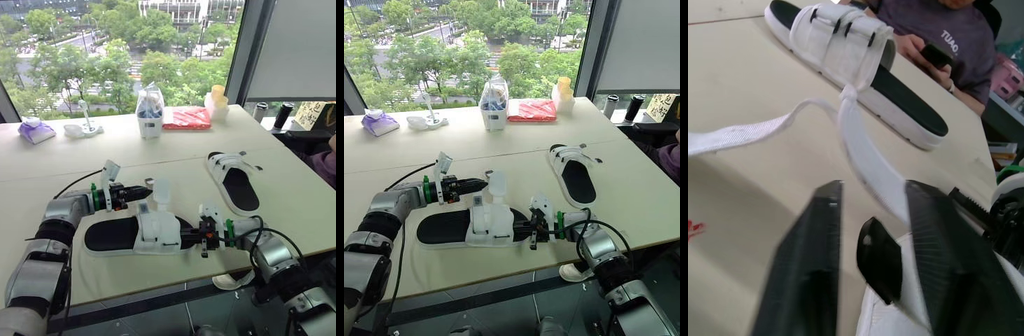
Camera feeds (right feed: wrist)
Find which of the point at (941,140) and the point at (775,193) lies farther from the camera.
point at (941,140)
Compared to the point at (784,244), how much farther from the lens is the point at (770,47)? Answer in mm. Leave out the unit.
225
How long would a straight line from the point at (770,47) to the point at (873,229) be? Answer in mm. Leave out the unit.
275
Give me the depth of the point at (690,302). Answer in mm. Leave out the unit.
105
Does the point at (873,229) appear deeper in the image than the point at (845,14)? Answer yes or no.
no
If I drew a straight line from the point at (775,193) to the point at (845,14), how long would it be? Answer in mm. Leave out the unit.
225
